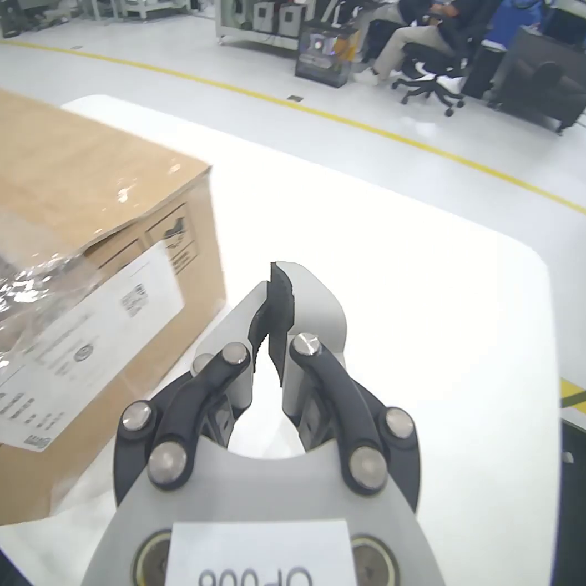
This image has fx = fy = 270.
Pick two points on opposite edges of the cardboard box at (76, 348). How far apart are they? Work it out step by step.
Physical size ≈ 28.4 cm
Endpoints: (76, 115), (76, 479)
Size in the image = 479 − 115 = 364 px
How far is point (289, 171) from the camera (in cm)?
45.8
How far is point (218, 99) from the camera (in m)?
2.06
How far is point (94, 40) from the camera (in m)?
2.97
